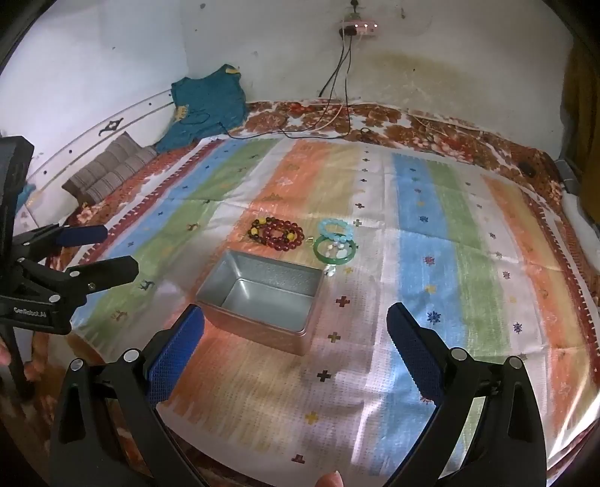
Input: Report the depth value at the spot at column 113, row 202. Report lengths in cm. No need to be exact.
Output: 56 cm
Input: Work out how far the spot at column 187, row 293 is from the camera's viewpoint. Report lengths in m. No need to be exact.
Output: 0.33 m
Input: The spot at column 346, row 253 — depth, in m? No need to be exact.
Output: 0.38 m
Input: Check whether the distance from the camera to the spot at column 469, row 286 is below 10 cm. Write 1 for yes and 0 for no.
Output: 0
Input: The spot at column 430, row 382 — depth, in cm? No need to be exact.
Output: 6 cm
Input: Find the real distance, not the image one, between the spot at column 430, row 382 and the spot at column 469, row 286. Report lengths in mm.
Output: 357 mm
